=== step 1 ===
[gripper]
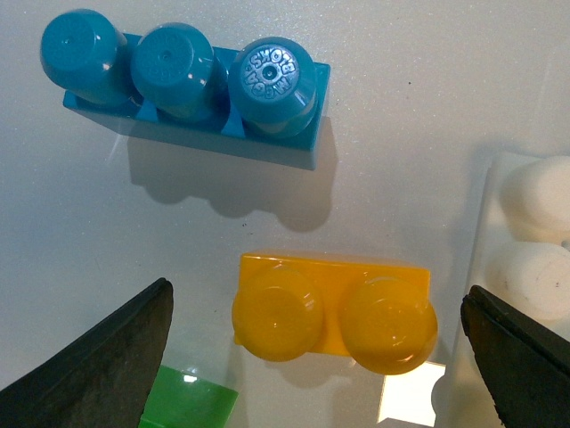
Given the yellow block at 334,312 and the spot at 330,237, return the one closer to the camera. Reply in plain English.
The yellow block at 334,312 sits closer.
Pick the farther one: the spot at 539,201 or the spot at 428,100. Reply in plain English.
That's the spot at 428,100.
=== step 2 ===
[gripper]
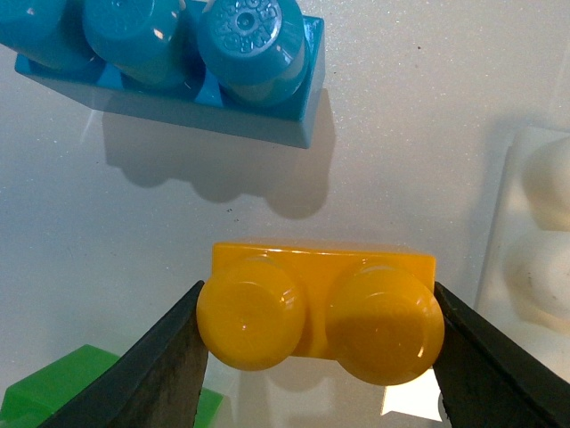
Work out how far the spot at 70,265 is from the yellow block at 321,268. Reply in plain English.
About 0.120 metres.
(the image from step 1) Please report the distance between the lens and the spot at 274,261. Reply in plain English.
0.115 metres.
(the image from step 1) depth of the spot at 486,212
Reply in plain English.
The camera is 0.147 metres from the spot at 486,212.
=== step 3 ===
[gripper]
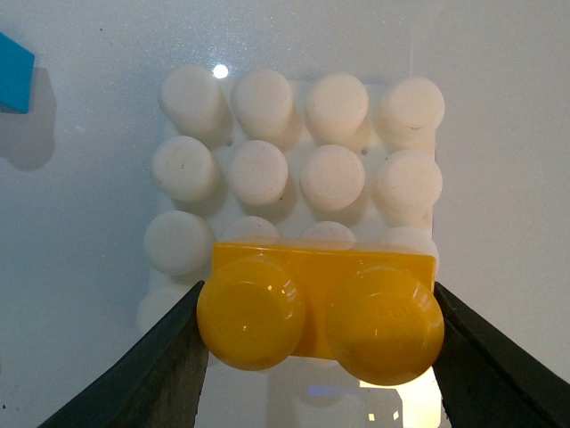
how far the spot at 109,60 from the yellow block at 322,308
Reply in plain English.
My estimate is 0.171 metres.
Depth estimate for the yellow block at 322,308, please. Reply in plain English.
Maybe 0.094 metres.
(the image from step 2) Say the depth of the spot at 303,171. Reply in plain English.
It's roughly 0.144 metres from the lens.
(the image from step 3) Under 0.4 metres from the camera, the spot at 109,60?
yes
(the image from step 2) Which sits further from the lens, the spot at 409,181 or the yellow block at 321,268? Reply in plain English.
The spot at 409,181 is the more distant one.
